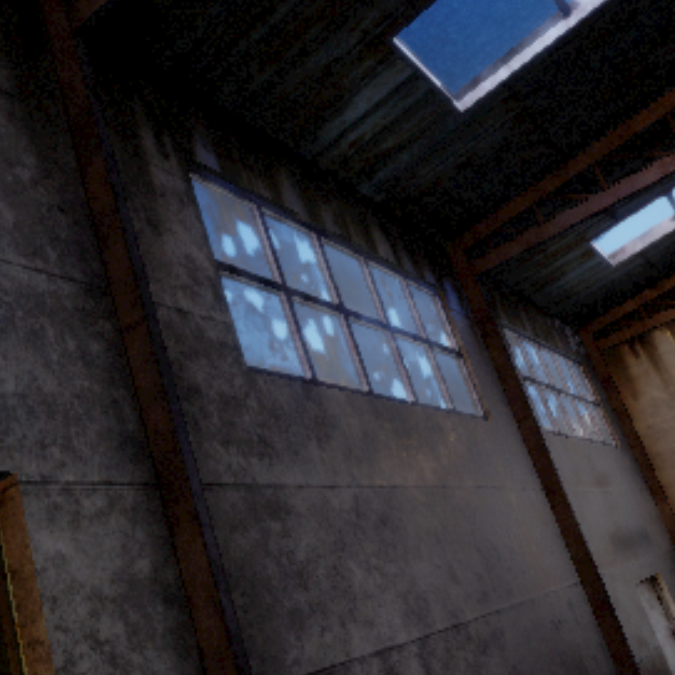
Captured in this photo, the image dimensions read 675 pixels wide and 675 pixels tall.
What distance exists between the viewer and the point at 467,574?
26.3ft

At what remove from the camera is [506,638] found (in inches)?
320

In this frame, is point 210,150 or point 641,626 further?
point 641,626

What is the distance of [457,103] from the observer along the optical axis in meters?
9.88

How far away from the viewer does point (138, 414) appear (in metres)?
4.89

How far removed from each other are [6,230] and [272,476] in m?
2.55

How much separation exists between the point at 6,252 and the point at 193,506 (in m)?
1.85

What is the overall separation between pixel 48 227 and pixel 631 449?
16.4m

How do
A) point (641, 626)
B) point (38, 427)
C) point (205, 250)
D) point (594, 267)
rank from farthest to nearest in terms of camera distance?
point (594, 267) → point (641, 626) → point (205, 250) → point (38, 427)

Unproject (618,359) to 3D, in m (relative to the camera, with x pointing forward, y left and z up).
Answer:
(19.35, -6.47, -0.61)

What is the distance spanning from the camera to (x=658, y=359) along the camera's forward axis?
18.9 m

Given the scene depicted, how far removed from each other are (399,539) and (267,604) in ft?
7.38

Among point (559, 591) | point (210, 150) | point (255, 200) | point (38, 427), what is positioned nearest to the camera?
point (38, 427)

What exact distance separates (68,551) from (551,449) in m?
10.1

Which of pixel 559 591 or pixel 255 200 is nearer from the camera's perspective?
pixel 255 200

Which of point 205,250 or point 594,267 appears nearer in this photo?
point 205,250

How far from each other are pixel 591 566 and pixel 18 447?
29.9ft

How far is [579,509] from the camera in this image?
41.6 ft

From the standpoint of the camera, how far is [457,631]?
7260mm

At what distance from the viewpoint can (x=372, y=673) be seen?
5785mm

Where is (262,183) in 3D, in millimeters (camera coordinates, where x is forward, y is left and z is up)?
(8117, 786, 1525)

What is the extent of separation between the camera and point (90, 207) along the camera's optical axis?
5.45 meters

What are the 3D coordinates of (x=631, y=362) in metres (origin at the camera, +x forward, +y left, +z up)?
(19.21, -6.70, -0.66)
